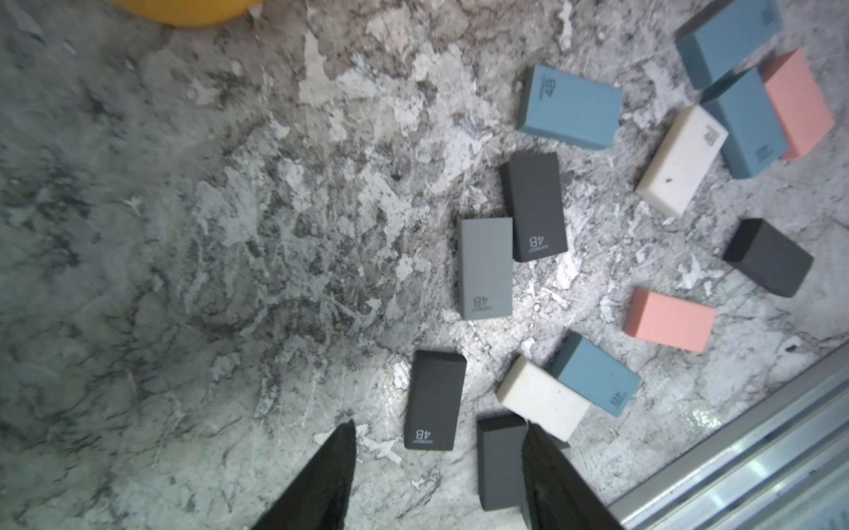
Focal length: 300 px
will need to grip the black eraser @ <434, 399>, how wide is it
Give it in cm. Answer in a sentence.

A gripper closing on the black eraser @ <434, 399> needs an opening of about 2.5 centimetres.

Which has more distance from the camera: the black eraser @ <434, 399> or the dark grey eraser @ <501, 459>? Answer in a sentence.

When the dark grey eraser @ <501, 459> and the black eraser @ <434, 399> are compared by camera distance, the farther is the black eraser.

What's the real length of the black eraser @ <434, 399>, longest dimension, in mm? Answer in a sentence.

The actual length of the black eraser @ <434, 399> is close to 46 millimetres.

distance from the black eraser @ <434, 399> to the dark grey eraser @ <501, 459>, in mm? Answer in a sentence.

The black eraser @ <434, 399> and the dark grey eraser @ <501, 459> sit about 63 millimetres from each other.

